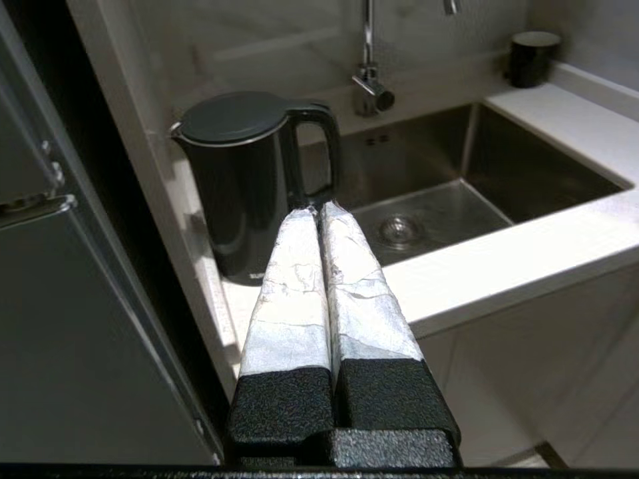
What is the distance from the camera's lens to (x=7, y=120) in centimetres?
18.3

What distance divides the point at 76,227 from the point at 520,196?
3.020 feet

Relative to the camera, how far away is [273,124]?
472mm

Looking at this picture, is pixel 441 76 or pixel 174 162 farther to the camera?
pixel 441 76

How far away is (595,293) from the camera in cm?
70.5

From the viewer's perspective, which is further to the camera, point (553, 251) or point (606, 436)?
point (606, 436)

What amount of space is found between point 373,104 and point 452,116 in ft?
0.695

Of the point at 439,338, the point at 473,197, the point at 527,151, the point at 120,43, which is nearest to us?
the point at 120,43

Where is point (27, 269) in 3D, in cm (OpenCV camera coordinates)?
(-16.5, 1.7, 22.8)

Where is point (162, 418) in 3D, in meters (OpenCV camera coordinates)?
(-0.137, 0.157, 0.361)

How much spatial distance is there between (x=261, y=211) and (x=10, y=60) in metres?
0.324

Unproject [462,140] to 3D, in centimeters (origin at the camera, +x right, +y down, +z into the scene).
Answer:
(32.8, -23.1, 104.2)

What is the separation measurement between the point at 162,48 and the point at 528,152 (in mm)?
739

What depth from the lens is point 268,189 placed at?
1.665ft

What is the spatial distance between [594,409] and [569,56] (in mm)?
754

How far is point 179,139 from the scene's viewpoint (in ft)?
1.561

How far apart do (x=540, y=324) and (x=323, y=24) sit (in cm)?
67.6

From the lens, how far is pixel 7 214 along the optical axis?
21.1 cm

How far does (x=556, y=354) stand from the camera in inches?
31.69

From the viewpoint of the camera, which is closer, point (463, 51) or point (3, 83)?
point (3, 83)

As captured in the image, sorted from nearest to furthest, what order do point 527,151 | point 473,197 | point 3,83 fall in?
point 3,83 < point 527,151 < point 473,197

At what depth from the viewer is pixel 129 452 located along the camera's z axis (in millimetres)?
372

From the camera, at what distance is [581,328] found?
77.2 cm
